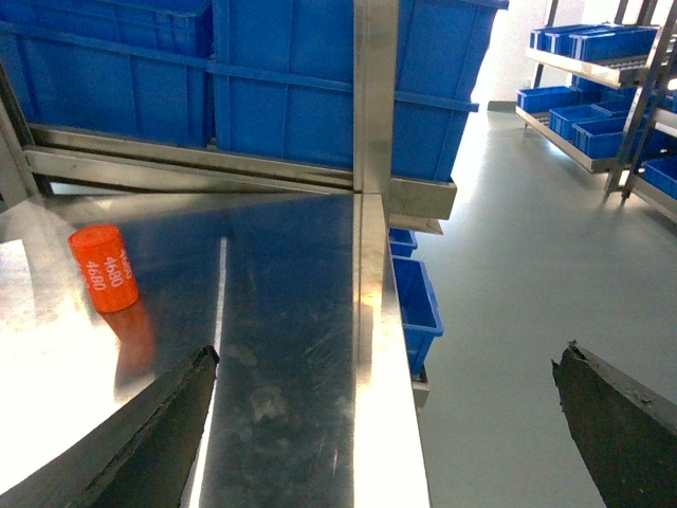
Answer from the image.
Does the end effector have to travel left to line up with the capacitor at (104, 268)?
yes

Distance from the jaw tips to the capacitor at (104, 268) along the approach axis? Answer in centimetres.
29.0 cm

